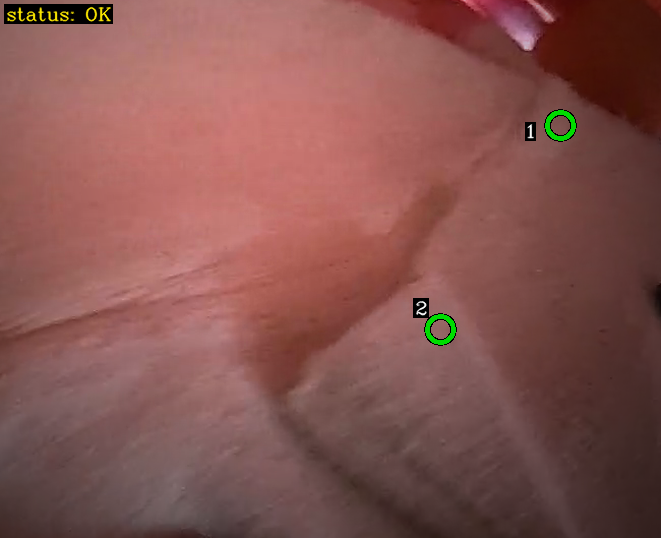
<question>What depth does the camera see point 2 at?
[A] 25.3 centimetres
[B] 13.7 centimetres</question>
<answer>[B]</answer>
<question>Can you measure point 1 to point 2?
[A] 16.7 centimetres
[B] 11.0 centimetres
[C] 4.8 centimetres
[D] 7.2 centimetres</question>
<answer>[B]</answer>
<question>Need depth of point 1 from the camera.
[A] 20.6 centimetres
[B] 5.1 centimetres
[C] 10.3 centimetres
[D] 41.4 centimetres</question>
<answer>[A]</answer>
